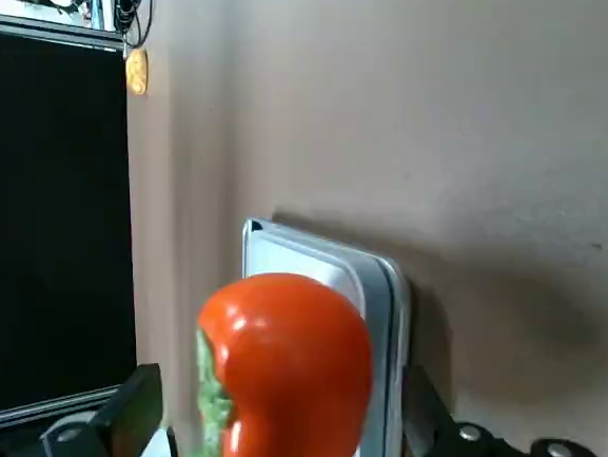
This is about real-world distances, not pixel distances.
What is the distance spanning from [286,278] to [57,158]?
41.11 inches

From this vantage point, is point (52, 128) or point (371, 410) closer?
point (371, 410)

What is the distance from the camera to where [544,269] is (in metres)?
0.146

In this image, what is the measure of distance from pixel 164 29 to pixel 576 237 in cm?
73.8

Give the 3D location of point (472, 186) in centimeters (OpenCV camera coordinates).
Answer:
(7.1, -1.8, 17.1)

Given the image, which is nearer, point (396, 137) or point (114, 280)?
point (396, 137)

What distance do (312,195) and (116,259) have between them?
3.088 ft

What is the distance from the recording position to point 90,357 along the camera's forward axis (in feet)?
3.542

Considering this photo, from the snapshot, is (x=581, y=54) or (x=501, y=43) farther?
(x=501, y=43)

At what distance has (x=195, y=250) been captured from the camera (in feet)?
1.916

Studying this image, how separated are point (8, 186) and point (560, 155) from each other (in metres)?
1.136

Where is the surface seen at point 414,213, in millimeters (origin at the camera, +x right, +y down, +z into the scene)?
(55, -7, 201)

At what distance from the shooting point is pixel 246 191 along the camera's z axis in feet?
1.308

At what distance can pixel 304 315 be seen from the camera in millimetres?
150

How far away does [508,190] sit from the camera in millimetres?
156

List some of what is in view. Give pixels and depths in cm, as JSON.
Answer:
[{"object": "tomato", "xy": [286, 366], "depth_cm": 14.0}]

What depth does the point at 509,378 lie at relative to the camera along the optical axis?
161mm

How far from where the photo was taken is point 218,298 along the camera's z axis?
167mm
